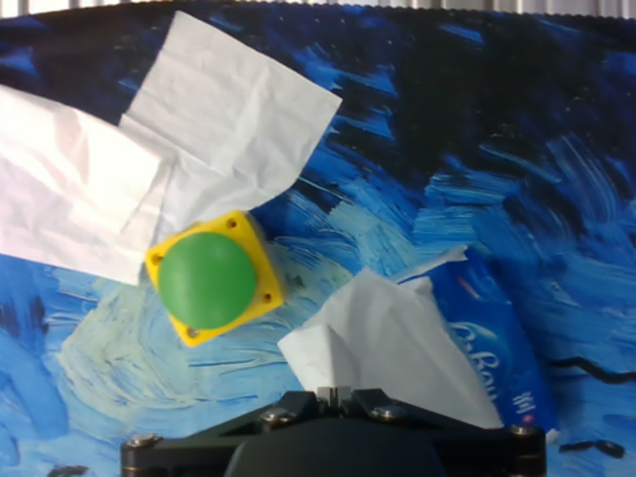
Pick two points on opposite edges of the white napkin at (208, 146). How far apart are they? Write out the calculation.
Real size: about 13.4 cm
Endpoints: (131, 104), (286, 188)
Apparent size = sqrt((286 - 131)^2 + (188 - 104)^2) = 176 px
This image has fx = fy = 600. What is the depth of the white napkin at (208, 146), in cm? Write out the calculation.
Depth = focal length * real size / apparent size = 600 * 13.4 / 176 = 45.7 cm
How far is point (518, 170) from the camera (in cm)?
45.0
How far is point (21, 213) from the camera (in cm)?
45.4
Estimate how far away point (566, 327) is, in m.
0.444
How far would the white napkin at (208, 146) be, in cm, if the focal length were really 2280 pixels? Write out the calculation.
Depth = focal length * real size / apparent size = 2280 * 13.4 / 176 = 173.6 cm
